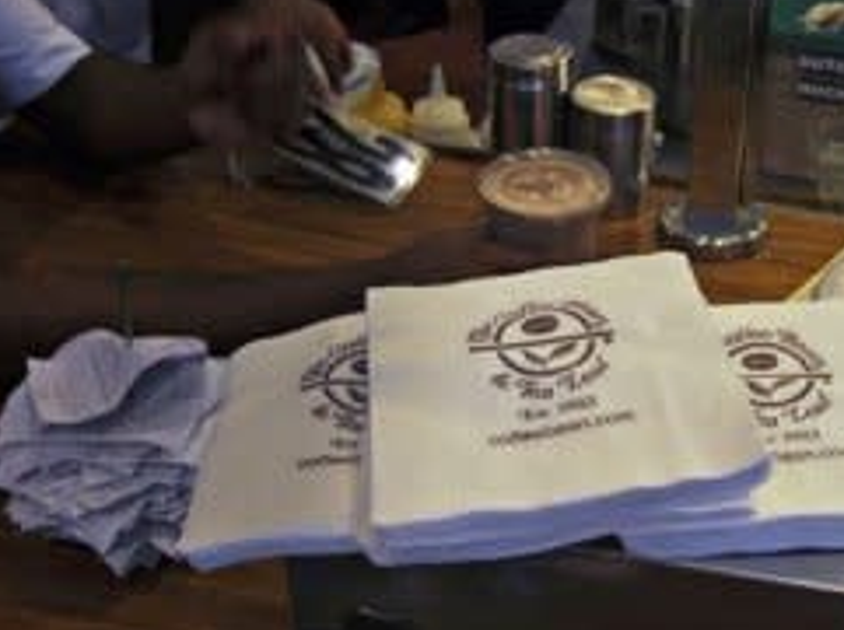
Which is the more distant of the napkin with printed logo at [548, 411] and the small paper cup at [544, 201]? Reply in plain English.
Given the napkin with printed logo at [548, 411] and the small paper cup at [544, 201], the farther one from the lens is the small paper cup.

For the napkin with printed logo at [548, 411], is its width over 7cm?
yes

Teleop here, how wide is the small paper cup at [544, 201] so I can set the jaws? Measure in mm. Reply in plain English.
The estimated width of the small paper cup at [544, 201] is 56mm.

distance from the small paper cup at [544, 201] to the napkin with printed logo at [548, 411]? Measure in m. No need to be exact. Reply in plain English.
The estimated distance from the napkin with printed logo at [548, 411] to the small paper cup at [544, 201] is 0.19m.

